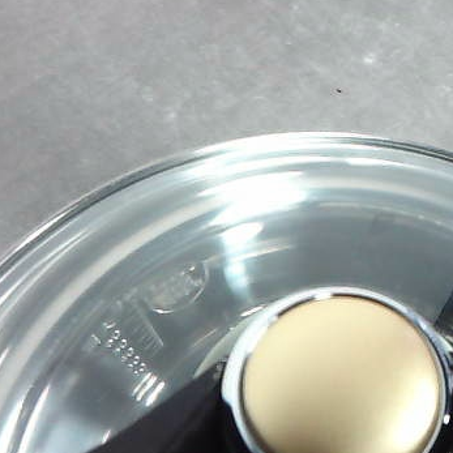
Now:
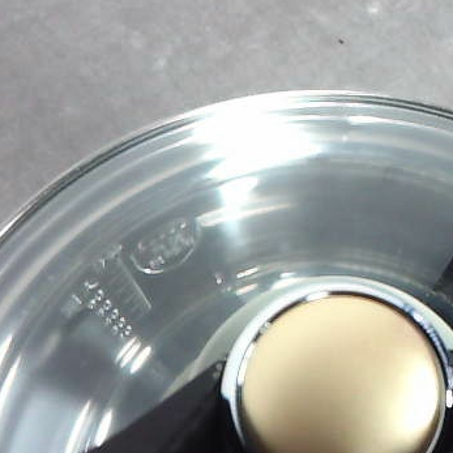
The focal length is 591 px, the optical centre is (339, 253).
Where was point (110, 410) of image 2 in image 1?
hidden
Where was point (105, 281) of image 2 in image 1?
[121, 321]
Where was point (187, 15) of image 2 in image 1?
[195, 70]
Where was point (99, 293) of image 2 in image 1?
[116, 332]
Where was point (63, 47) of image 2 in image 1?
[80, 104]
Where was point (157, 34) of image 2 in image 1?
[167, 89]
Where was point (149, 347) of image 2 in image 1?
[163, 382]
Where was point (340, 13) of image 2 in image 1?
[337, 64]
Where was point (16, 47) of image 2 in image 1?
[36, 105]
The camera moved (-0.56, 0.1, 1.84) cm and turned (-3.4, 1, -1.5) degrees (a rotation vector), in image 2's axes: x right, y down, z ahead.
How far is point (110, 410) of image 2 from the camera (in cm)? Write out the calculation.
Match in image 1: hidden, so can't triangulate
Estimated depth ≈ 21.9 cm
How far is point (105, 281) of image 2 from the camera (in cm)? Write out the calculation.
Match in image 1: (121, 321)
Lens distortion: small
With the camera's turn undone = (121, 321) rotated by (3.4, -1, 1.5) degrees = (109, 280)
Shift in x = 109 − 105 = 4 px, too small to triangulate
Estimated depth ≈ 21.1 cm
